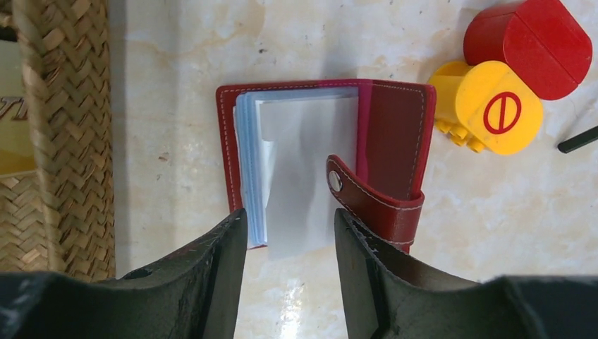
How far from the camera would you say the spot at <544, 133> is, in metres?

It's roughly 0.219 metres from the lens.

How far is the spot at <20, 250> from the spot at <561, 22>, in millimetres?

Around 333 millimetres, point to point.

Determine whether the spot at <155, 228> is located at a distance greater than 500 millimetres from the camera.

no

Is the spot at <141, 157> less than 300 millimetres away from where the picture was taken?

yes

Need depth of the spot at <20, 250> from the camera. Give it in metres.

Estimated at 0.182 metres.

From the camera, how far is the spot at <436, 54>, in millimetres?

Estimated at 186 millimetres.

